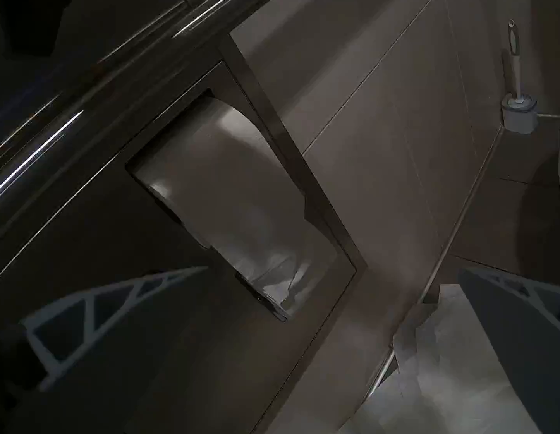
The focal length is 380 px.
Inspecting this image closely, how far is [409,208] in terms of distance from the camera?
82.4 centimetres

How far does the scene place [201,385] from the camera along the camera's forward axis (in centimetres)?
51.8

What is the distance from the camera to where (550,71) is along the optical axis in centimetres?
96.3

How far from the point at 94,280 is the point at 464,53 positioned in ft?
3.04

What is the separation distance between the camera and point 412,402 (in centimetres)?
77.8

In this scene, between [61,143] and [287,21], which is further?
[287,21]

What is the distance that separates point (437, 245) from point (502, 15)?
703 millimetres

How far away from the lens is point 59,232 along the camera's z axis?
0.35m

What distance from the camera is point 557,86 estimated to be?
38.70 inches

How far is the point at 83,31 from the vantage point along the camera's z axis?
31.8 cm

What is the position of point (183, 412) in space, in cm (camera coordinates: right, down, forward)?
(-12.9, 25.9, 50.8)

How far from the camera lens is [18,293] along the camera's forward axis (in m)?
0.34

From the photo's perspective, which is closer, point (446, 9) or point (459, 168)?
point (446, 9)

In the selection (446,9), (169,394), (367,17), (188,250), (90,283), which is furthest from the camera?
(446,9)

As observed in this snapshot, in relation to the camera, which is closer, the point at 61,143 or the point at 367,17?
the point at 61,143

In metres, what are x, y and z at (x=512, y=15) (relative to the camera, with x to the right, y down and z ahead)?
(0.664, -0.573, 0.911)

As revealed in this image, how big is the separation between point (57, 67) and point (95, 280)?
20.5 centimetres

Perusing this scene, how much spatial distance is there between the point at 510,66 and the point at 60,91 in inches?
47.87

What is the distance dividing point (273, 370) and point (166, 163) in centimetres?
39.3

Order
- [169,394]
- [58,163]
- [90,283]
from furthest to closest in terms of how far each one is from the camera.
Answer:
[169,394] → [90,283] → [58,163]

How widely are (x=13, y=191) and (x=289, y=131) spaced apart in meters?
0.34

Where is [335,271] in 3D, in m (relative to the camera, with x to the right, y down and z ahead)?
(0.097, 0.099, 0.668)

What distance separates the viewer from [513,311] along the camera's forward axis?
8.1 centimetres
